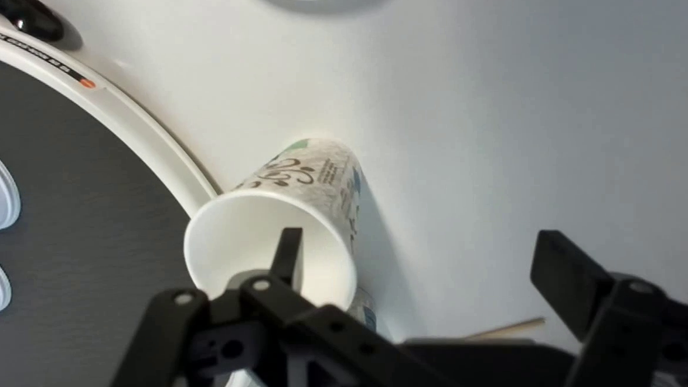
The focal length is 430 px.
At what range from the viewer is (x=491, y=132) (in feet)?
0.903

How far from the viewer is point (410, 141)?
287 mm

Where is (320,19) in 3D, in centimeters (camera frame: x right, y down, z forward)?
(-1.4, -10.5, 26.2)

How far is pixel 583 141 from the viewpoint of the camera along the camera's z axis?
0.879 ft

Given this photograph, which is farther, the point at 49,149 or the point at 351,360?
the point at 49,149

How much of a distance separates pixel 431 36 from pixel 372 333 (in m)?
0.211

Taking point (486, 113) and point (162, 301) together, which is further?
point (486, 113)

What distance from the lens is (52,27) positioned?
0.284 meters

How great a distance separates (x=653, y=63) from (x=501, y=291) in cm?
17.6

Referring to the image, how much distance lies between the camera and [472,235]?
1.016 ft

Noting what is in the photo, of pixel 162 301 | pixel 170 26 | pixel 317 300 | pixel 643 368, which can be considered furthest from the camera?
pixel 170 26

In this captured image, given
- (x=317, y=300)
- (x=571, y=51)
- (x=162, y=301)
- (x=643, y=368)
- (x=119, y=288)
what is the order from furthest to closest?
(x=119, y=288)
(x=571, y=51)
(x=317, y=300)
(x=162, y=301)
(x=643, y=368)

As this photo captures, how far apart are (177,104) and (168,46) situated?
1.54 inches

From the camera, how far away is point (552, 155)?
0.275m

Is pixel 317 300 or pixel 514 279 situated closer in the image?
pixel 317 300

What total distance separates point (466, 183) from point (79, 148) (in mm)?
277

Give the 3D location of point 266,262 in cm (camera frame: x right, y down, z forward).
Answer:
(-4.4, 3.9, 24.1)

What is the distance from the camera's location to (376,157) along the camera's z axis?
11.66 inches

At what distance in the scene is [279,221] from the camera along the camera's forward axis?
223 millimetres

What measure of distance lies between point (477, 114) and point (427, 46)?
0.053 m

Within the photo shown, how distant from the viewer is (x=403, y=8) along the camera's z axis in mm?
252

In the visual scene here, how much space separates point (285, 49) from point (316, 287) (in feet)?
0.495

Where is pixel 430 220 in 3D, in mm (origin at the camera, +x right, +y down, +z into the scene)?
(62, 19, 310)
